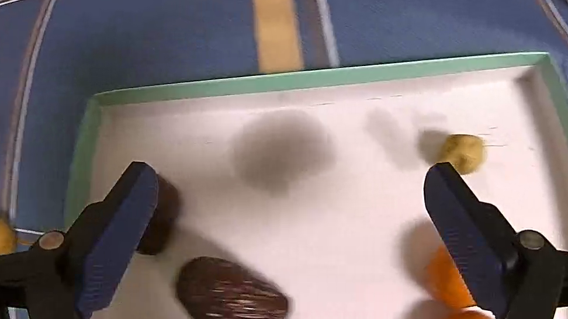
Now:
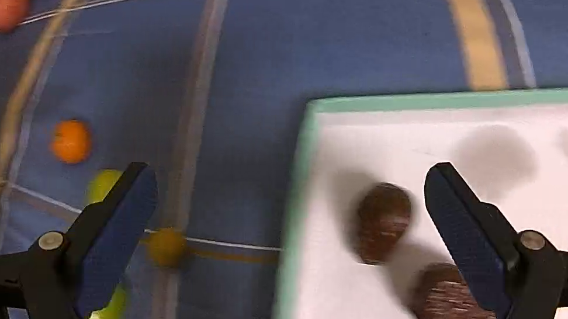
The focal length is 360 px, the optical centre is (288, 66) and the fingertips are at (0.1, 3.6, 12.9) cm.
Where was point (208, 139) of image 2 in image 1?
[29, 139]
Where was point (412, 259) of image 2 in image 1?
[178, 251]
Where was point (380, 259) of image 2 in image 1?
[154, 251]
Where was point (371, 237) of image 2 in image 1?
[148, 229]
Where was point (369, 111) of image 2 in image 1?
[148, 102]
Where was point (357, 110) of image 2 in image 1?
[136, 101]
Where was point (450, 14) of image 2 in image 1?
out of view
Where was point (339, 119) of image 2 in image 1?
[119, 111]
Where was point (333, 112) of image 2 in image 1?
[111, 104]
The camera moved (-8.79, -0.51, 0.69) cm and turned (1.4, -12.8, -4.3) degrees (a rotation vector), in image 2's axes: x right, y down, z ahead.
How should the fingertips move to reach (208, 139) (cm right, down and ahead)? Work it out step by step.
In image 1: (29, 139)
Lens distortion: too large to triangulate
Depth by eye ~ 24.0 cm
Right of the camera ~ -5.5 cm
Down from the camera ~ 5.0 cm
Offset = (right, down, depth) - fingertips = (-5.5, 5.0, 24.0) - (0.1, 3.6, 12.9) = (-5.6, 1.4, 11.1) cm
Would the fingertips close on that exact spot? no
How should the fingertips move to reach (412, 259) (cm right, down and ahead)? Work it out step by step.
In image 1: (178, 251)
Lens distortion: too large to triangulate
Depth by eye ~ 16.8 cm
Right of the camera ~ 6.8 cm
Down from the camera ~ 10.6 cm
Offset = (right, down, depth) - fingertips = (6.8, 10.6, 16.8) - (0.1, 3.6, 12.9) = (6.7, 7.0, 3.9) cm
Would the fingertips close on that exact spot? no
